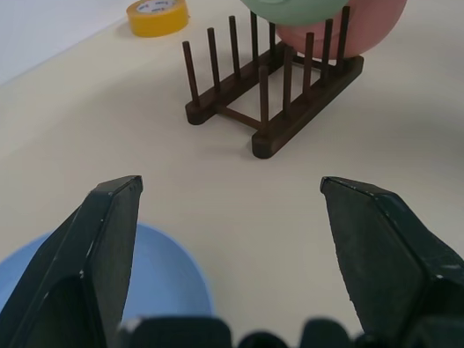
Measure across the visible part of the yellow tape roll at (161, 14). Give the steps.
Physical size ≈ 9.9 cm
Endpoints: (129, 21), (186, 10)
Size in pixels = √((186 − 129)² + (21 − 10)²) = 58 px
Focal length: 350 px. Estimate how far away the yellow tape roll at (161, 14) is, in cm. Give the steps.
Depth = focal length × physical size ÷ size in pixels = 350 × 9.9 ÷ 58 = 59.7 cm
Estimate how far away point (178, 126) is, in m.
0.393
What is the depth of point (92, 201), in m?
0.075
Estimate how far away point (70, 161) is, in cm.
37.6
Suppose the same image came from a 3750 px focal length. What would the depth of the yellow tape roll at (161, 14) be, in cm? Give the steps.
Depth = focal length × physical size ÷ size in pixels = 3750 × 9.9 ÷ 58 = 640.1 cm
